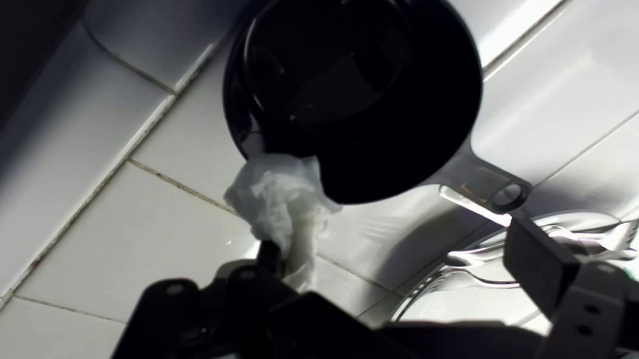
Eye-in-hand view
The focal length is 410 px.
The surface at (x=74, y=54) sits 0.157 meters from the camera.
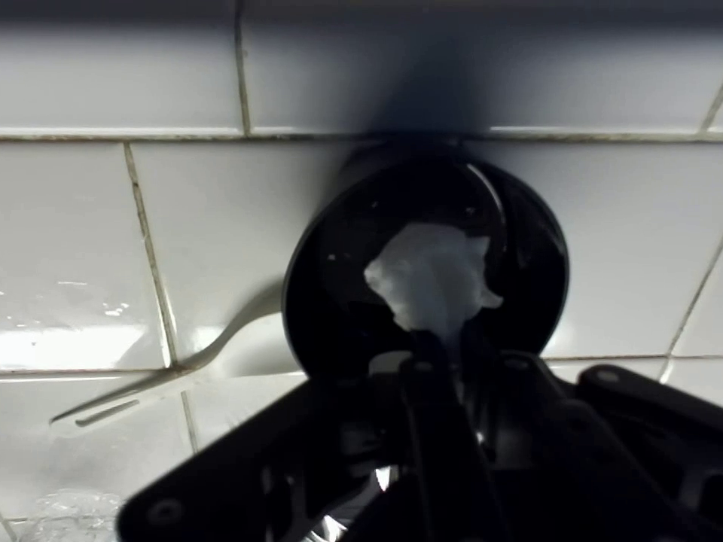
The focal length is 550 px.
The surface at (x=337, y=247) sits 0.191 meters from the camera.
